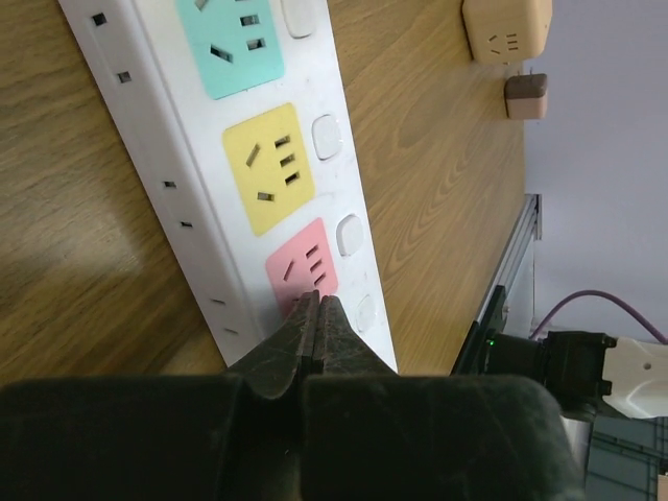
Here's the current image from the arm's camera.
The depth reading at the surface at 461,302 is 16.4 inches.
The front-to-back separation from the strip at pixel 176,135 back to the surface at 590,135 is 18.1 inches.
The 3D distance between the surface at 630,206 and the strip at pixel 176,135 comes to 27.3 inches.
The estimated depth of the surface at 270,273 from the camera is 5.4 inches.
